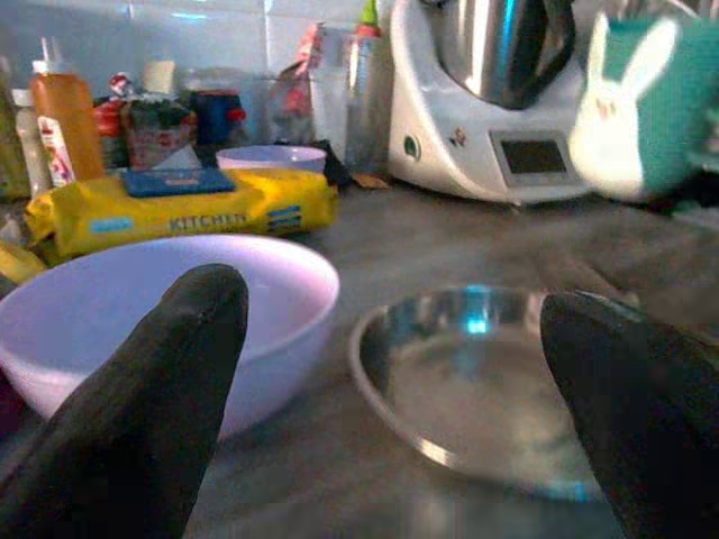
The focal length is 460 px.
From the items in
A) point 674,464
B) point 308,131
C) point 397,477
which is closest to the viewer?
point 674,464

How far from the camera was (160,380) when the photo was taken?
0.206 ft

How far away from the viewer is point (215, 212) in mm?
380

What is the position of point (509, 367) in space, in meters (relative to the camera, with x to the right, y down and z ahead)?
(0.080, 0.054, 0.247)

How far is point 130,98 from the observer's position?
0.523 meters

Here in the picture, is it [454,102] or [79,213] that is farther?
[454,102]

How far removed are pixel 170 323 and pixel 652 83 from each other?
0.886 feet

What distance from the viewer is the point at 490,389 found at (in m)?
0.232

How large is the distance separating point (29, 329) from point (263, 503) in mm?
114

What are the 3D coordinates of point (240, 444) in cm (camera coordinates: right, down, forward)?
(-5.3, 7.7, 19.9)

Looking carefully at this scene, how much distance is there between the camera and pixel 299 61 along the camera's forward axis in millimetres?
700

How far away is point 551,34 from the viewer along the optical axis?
1.735 feet

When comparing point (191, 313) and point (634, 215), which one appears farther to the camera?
point (634, 215)

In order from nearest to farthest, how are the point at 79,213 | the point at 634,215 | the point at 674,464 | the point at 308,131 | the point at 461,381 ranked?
the point at 674,464, the point at 461,381, the point at 79,213, the point at 634,215, the point at 308,131

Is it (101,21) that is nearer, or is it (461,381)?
(461,381)

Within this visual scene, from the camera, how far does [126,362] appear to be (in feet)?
0.210

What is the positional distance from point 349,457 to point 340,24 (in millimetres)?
705

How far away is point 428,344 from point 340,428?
2.90 inches

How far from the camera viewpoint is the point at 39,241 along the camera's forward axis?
0.325 m

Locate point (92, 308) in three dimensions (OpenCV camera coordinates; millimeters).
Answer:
(-130, 19, 218)

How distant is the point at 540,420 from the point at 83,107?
49.2 cm

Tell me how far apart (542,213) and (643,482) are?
544 mm

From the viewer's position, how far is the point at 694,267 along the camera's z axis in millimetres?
408
